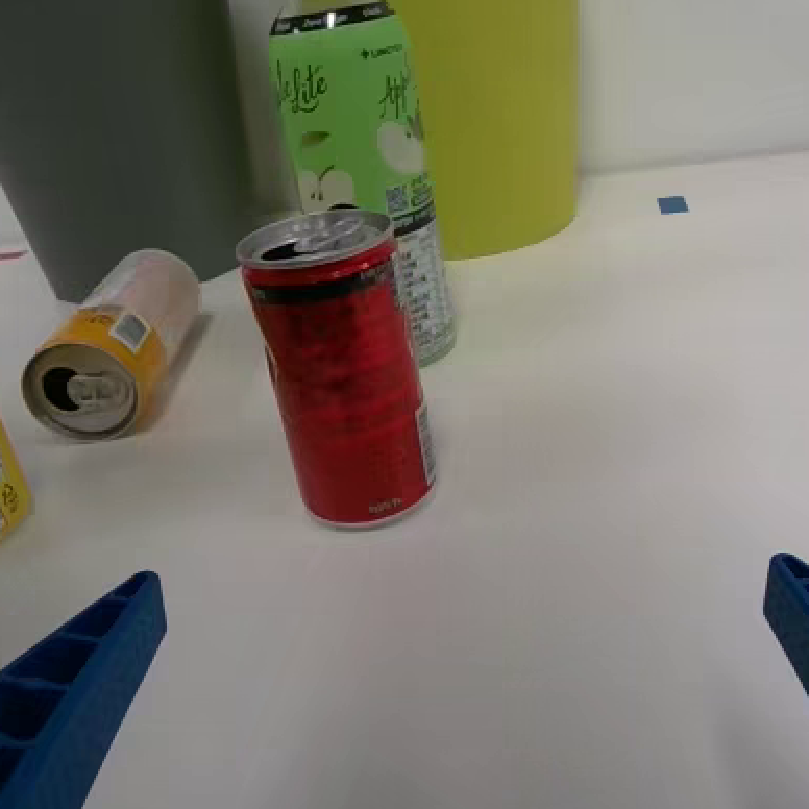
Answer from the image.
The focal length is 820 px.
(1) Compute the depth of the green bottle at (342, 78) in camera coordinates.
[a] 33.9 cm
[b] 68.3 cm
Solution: a
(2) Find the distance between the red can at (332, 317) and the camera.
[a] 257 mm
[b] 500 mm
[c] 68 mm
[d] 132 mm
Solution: a
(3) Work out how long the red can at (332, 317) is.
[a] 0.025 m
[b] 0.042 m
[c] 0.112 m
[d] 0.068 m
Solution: c
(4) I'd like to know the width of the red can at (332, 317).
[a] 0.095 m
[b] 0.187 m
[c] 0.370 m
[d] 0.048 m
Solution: d
